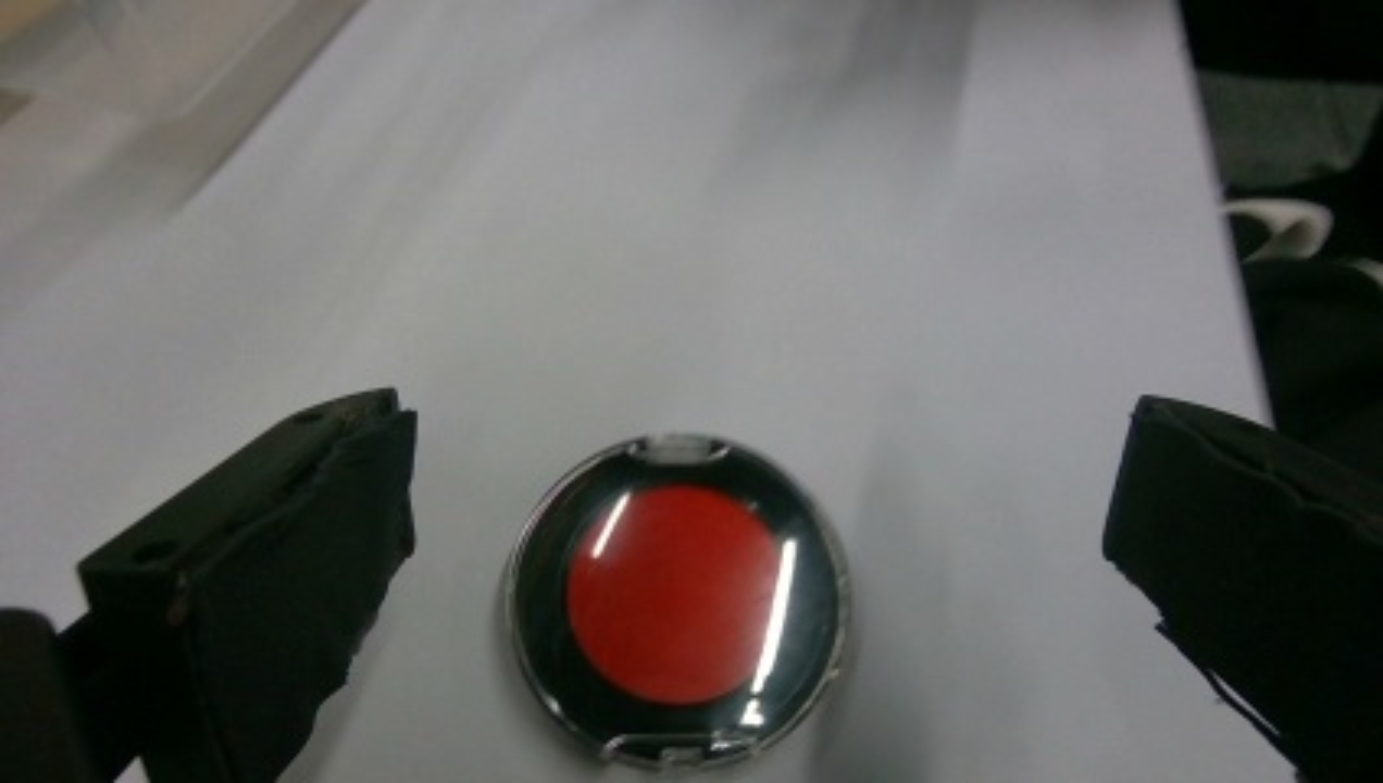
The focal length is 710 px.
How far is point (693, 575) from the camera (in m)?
0.127
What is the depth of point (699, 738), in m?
0.113
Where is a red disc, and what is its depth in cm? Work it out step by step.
Pixel: (673, 562)
Endpoints: (648, 700), (691, 486)
Apparent span = sqrt((691 - 648)^2 + (700 - 486)^2) = 218 px
Actual span: about 3.9 cm
Depth = focal length * actual span / apparent span = 710 * 3.9 / 218 = 12.7 cm
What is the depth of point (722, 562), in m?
0.129
